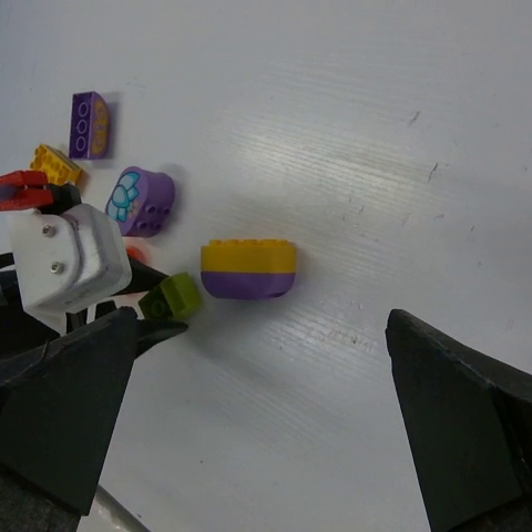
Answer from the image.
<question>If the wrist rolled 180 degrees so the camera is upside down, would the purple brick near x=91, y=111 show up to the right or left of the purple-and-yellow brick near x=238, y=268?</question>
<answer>right</answer>
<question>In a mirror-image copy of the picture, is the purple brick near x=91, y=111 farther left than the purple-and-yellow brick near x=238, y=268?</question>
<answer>no</answer>
